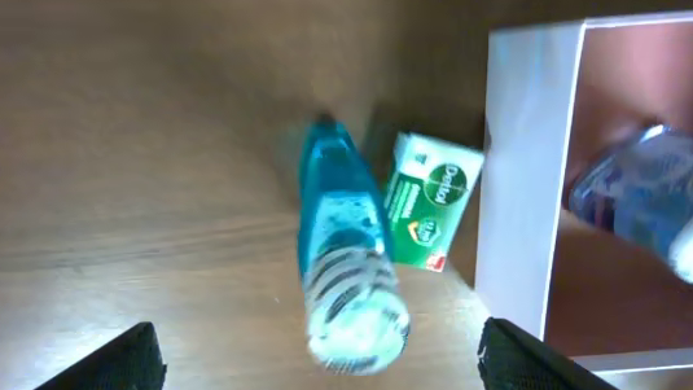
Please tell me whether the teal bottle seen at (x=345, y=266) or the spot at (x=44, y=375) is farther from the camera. spot at (x=44, y=375)
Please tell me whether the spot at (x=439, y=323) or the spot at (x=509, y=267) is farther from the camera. spot at (x=439, y=323)
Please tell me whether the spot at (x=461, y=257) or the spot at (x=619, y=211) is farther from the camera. spot at (x=461, y=257)
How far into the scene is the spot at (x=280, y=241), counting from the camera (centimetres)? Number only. 30.5
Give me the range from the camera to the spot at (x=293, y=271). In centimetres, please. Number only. 31.3
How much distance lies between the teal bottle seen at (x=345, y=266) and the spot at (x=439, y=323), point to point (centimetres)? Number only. 22.9
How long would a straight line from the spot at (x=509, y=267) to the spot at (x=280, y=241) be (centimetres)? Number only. 15.5
